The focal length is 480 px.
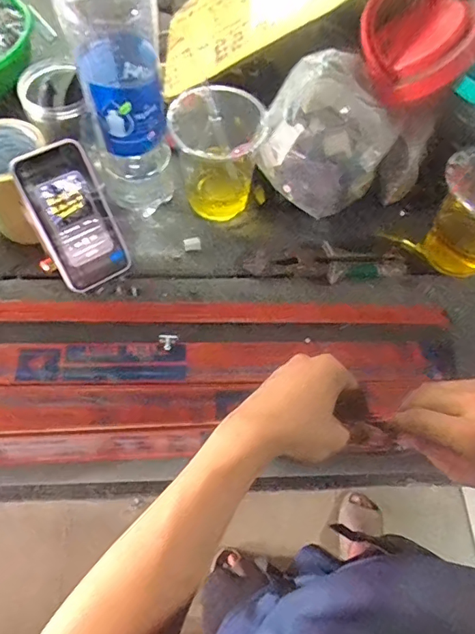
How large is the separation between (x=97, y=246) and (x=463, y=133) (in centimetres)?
49.9

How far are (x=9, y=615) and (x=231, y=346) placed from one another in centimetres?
121.6

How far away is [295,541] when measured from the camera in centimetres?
150.3

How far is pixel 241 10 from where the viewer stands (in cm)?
63.9

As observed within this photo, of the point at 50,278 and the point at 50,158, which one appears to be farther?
the point at 50,278

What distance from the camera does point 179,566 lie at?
311mm

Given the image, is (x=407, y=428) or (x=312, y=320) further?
(x=312, y=320)

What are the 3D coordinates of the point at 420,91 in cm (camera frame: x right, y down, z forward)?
(24.8, -30.5, 65.1)

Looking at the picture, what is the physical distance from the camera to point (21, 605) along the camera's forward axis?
1285 millimetres

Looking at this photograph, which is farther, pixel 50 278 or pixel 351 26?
pixel 50 278

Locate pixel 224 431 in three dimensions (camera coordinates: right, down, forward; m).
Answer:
(-0.010, 0.089, 0.374)

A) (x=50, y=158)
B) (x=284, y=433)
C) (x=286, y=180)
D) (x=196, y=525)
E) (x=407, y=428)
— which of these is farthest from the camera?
(x=286, y=180)

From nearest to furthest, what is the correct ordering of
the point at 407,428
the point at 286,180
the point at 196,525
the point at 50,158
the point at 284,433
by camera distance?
the point at 196,525 < the point at 284,433 < the point at 407,428 < the point at 50,158 < the point at 286,180

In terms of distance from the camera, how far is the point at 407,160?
23.35 inches

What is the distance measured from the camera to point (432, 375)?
0.563m

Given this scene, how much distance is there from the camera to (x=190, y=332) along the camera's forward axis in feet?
1.835

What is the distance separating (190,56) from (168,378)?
17.84 inches

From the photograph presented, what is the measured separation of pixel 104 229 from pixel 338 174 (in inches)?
11.33

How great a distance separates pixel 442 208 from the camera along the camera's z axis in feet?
2.080

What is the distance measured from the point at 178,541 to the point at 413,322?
399 millimetres

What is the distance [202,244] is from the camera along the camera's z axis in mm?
635

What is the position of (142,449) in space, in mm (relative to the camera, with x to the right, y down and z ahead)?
(-88, 121, 441)

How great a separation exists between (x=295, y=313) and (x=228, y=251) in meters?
0.129
